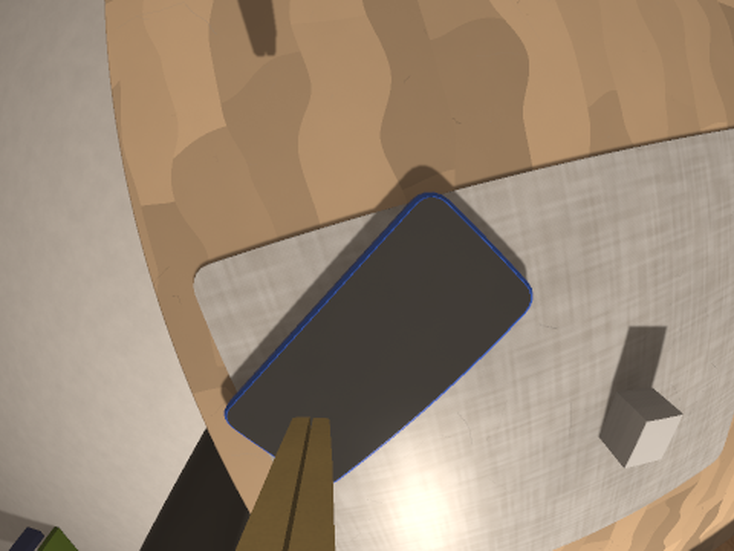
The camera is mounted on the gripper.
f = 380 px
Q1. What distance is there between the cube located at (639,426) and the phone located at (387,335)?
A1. Approximately 15.4 cm

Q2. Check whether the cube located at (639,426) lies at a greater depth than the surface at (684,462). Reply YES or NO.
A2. NO

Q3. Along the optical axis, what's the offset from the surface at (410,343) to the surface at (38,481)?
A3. Approximately 94.1 cm

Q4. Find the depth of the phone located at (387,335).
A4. Approximately 16.4 cm

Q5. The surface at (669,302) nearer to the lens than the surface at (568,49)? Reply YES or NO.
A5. NO

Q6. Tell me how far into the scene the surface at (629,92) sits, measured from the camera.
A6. Approximately 14.6 cm

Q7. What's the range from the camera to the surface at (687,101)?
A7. Approximately 14.6 cm

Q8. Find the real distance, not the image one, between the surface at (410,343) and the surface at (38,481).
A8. Approximately 205.3 cm

